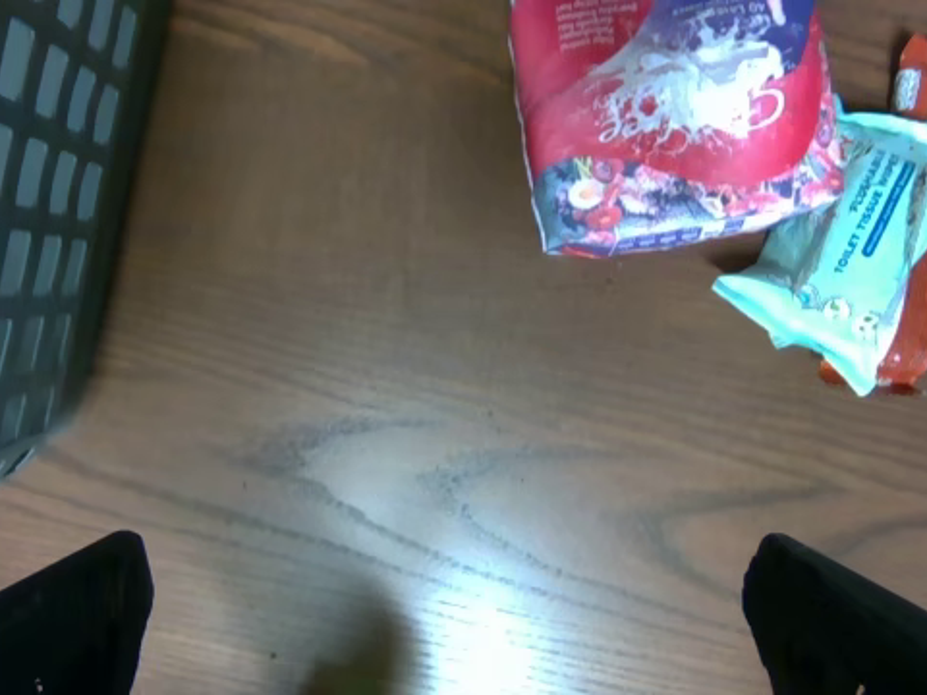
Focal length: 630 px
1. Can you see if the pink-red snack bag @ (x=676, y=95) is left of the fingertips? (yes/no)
No
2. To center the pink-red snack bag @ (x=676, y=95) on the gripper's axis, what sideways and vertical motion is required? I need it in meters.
0.098 right; 0.052 up
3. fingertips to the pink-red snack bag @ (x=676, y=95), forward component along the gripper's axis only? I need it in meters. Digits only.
0.211
